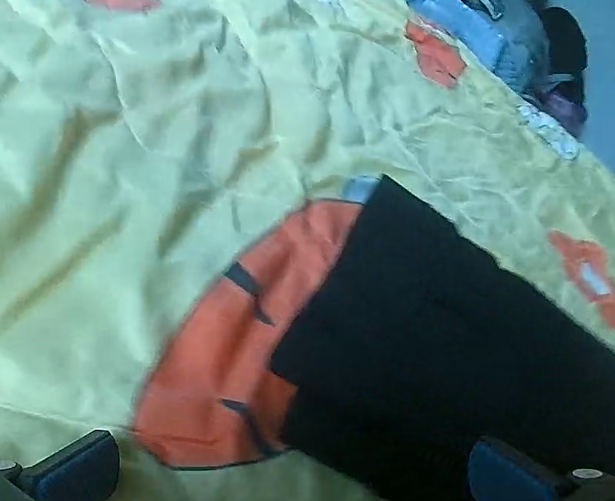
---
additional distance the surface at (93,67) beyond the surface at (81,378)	106 mm
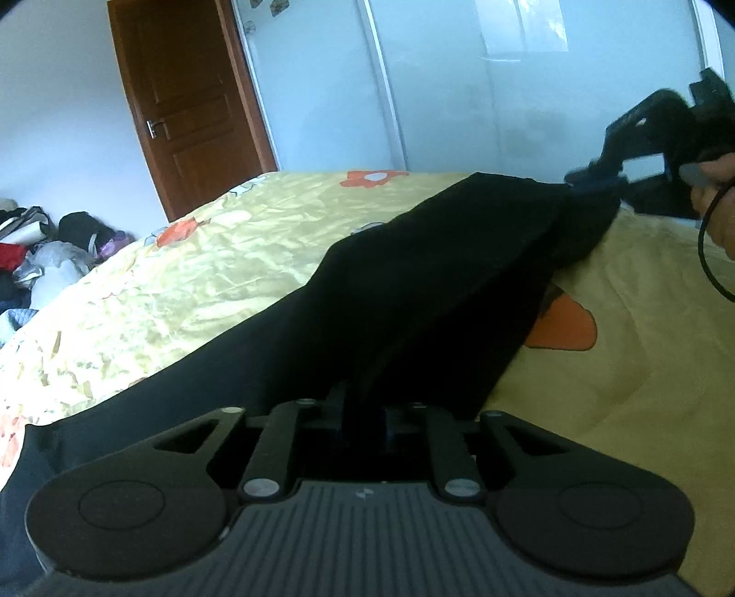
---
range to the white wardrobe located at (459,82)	607 mm
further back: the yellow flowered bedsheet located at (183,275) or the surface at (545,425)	The yellow flowered bedsheet located at (183,275)
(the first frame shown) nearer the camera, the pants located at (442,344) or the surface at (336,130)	The pants located at (442,344)
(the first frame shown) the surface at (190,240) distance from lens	224 mm
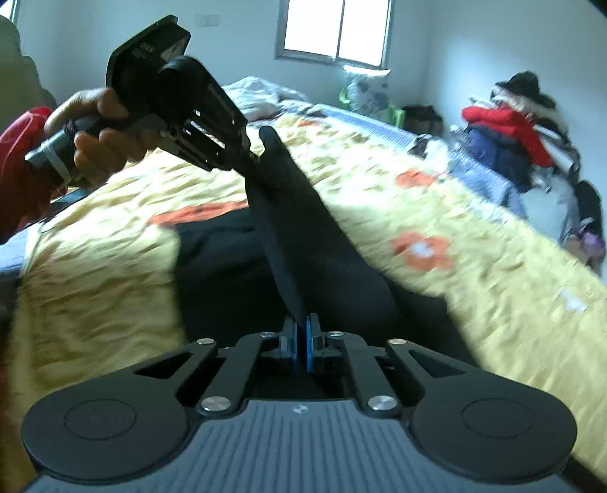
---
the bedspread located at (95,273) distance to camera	254 mm
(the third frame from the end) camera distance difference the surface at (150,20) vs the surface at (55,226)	138 mm
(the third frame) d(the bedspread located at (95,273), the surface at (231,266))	159 mm
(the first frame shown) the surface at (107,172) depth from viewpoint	223 mm
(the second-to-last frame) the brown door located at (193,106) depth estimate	1848 mm
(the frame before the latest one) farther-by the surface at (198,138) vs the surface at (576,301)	1785 mm
